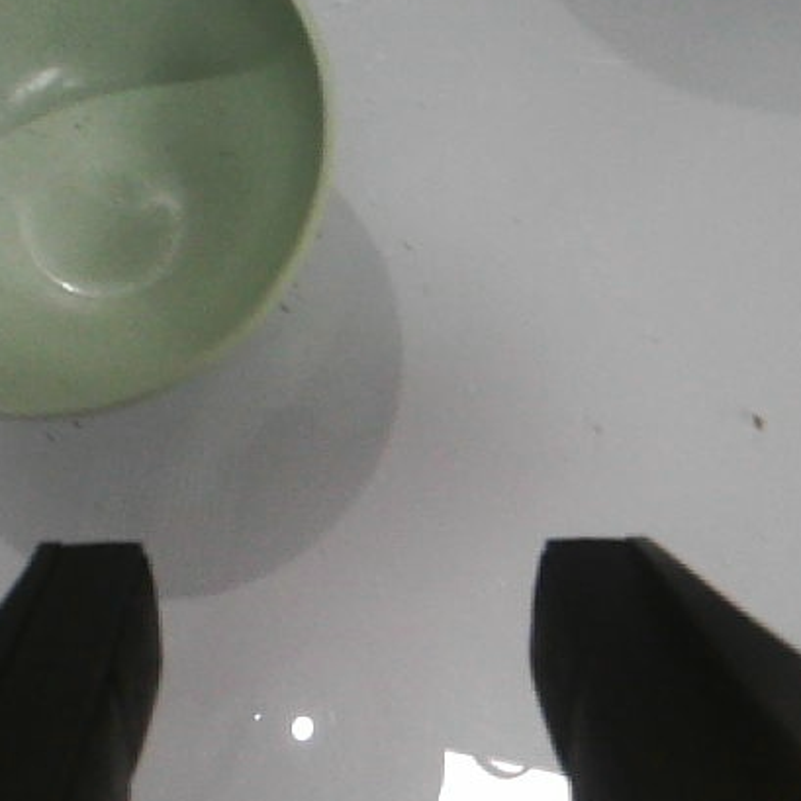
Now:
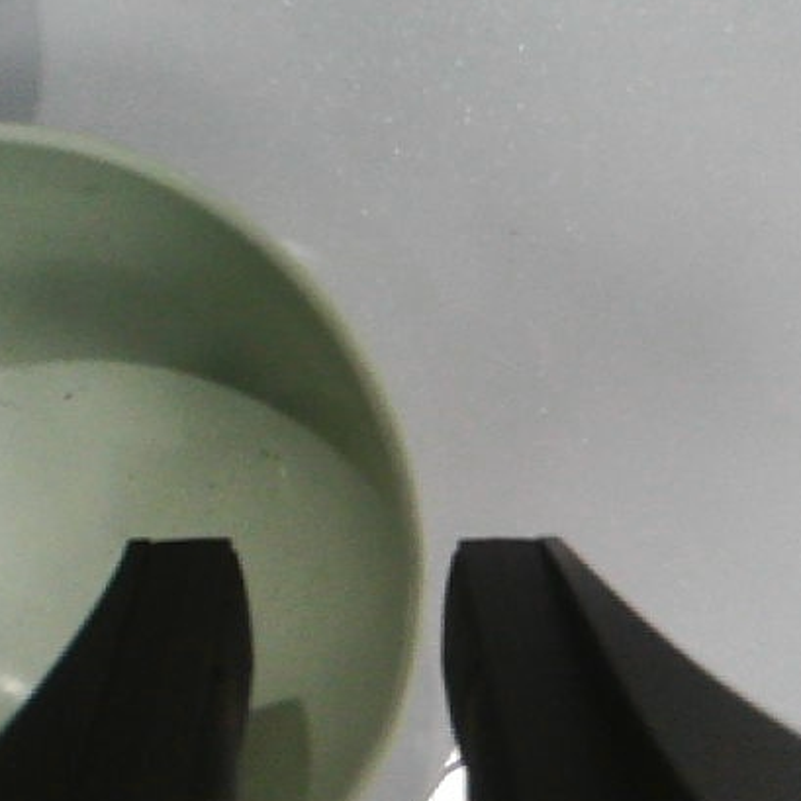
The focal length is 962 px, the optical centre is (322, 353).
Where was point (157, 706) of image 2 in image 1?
on the gripper
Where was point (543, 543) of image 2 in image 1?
on the gripper
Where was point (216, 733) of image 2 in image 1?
on the gripper
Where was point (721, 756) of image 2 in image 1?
on the gripper
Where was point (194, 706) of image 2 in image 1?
on the gripper
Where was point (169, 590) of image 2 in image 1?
on the gripper
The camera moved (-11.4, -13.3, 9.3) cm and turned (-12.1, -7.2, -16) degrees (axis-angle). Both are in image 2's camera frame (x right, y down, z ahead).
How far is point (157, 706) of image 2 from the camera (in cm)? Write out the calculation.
In image 1: it moves with the camera, so can't triangulate
Estimated depth ≈ 8.2 cm
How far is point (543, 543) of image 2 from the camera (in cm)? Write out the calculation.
In image 1: it moves with the camera, so can't triangulate
Estimated depth ≈ 10.7 cm
